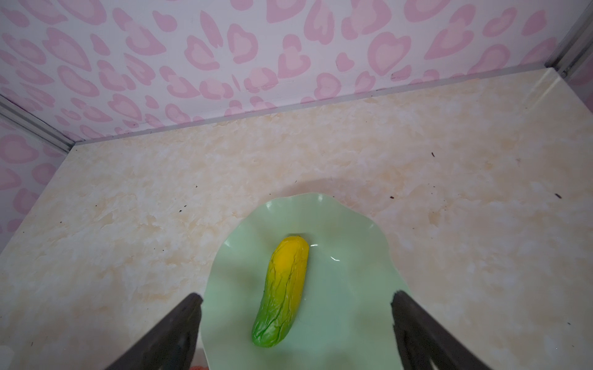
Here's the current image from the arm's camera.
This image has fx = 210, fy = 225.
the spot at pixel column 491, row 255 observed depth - 251 mm.
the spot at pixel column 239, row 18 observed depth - 351 mm.
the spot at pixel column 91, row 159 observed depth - 542 mm.
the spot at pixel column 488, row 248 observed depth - 255 mm.
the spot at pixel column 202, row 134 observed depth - 485 mm.
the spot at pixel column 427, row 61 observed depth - 392 mm.
